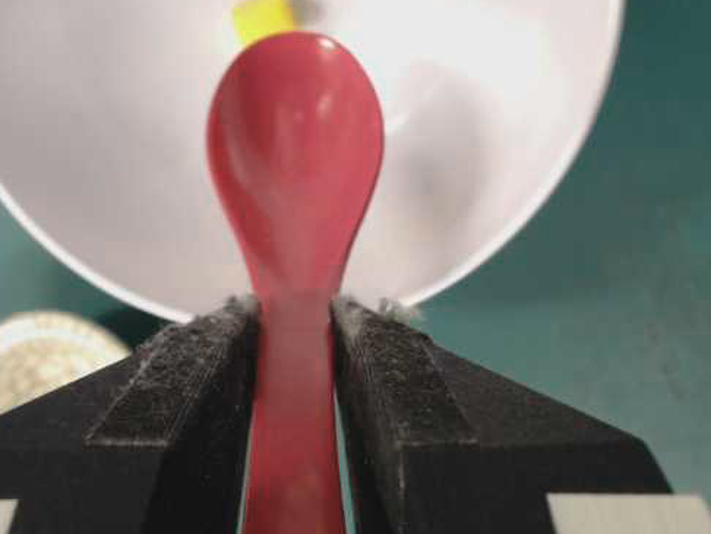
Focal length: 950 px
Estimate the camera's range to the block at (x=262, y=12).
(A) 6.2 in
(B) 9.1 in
(B)
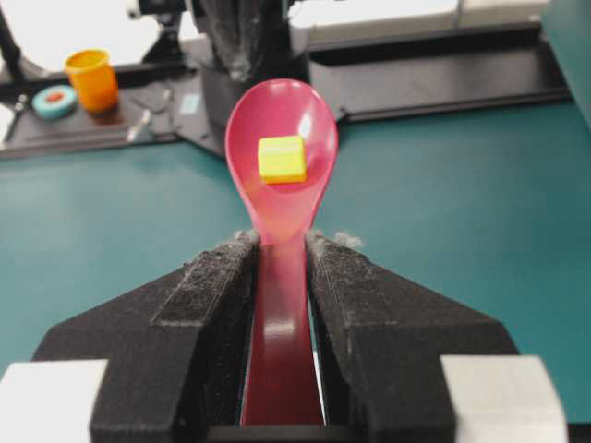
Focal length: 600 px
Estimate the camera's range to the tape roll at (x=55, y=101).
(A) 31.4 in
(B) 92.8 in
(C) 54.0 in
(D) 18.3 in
(A)
